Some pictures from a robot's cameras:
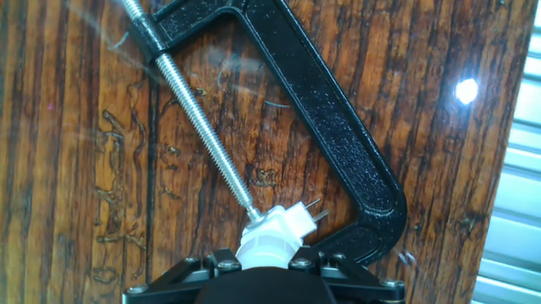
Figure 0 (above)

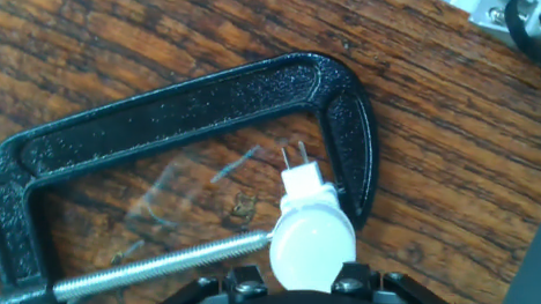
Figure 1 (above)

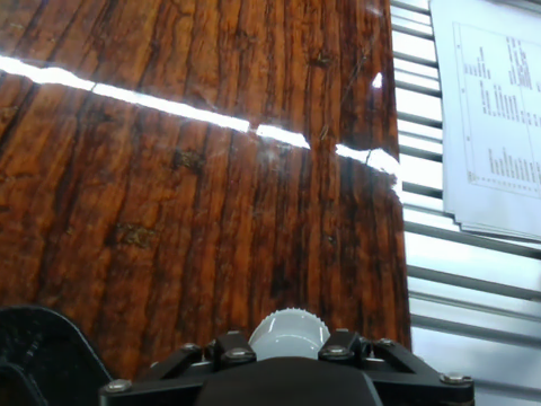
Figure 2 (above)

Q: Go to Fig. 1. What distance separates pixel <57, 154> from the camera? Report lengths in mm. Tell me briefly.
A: The camera is separated from pixel <57, 154> by 399 millimeters.
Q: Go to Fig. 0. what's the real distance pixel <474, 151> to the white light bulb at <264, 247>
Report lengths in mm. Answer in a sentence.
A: The segment joining pixel <474, 151> and the white light bulb at <264, 247> has a length of 223 millimeters.
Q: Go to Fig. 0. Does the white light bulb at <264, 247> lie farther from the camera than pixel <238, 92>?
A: no
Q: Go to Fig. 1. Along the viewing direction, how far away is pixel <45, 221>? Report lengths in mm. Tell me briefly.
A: The photo places pixel <45, 221> at a depth of 412 millimeters.
